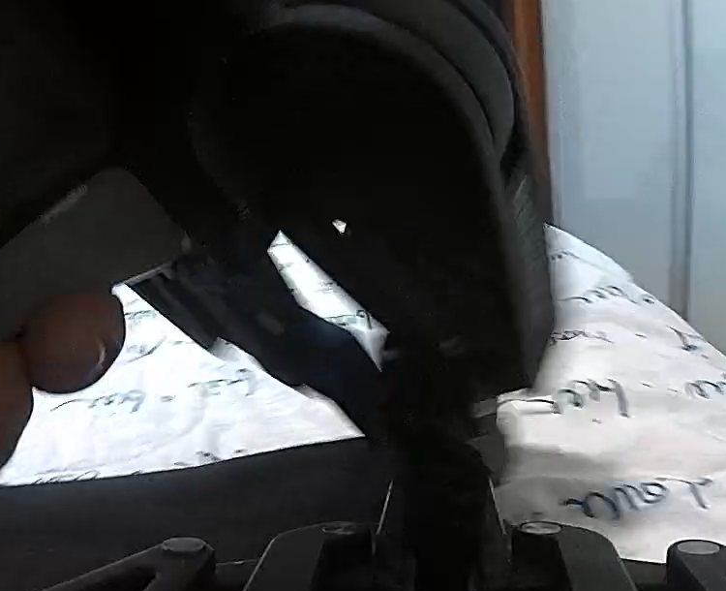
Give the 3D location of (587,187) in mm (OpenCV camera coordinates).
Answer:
(418, -206, 1308)

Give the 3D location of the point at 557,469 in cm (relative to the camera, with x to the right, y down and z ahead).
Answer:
(6.3, 5.7, 22.5)

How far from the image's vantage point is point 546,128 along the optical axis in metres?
1.587

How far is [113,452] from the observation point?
0.285m

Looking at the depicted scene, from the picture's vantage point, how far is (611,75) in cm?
109.0

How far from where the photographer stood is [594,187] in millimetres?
1248

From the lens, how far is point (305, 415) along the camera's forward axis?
0.975ft

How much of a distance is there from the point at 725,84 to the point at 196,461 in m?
0.690

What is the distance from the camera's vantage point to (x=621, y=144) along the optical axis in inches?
42.11

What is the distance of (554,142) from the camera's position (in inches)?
61.29

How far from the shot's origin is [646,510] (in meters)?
0.196

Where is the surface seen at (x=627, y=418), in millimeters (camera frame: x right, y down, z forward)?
(97, 45, 251)

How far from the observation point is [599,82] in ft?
3.788

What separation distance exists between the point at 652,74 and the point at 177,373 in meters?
0.801
